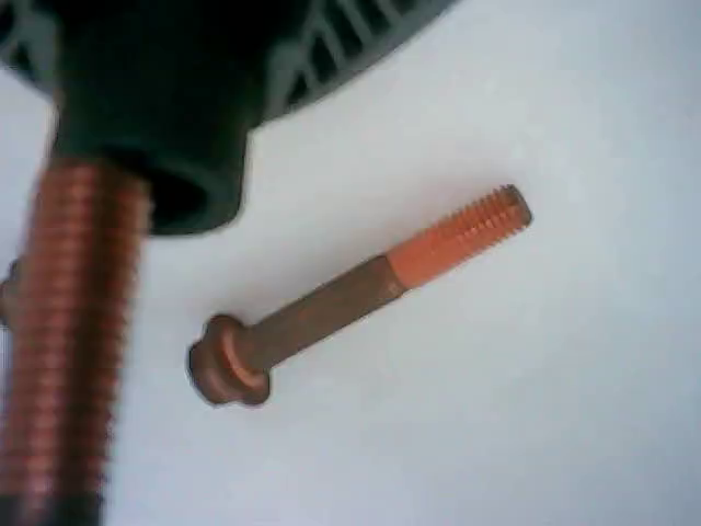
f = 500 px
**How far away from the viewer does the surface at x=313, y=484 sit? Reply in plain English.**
The distance from the camera to the surface at x=313, y=484 is 18.7 cm.

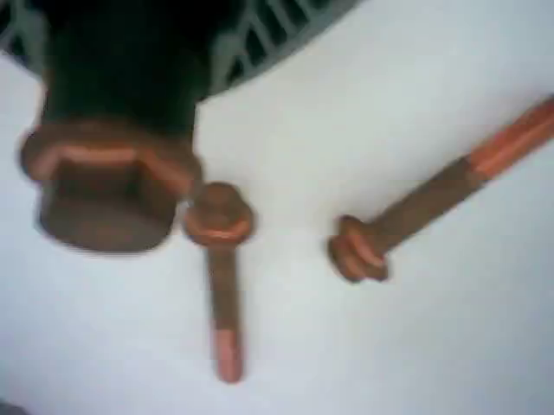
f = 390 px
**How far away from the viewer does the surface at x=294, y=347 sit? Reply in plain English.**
The distance from the camera to the surface at x=294, y=347 is 19.8 cm.

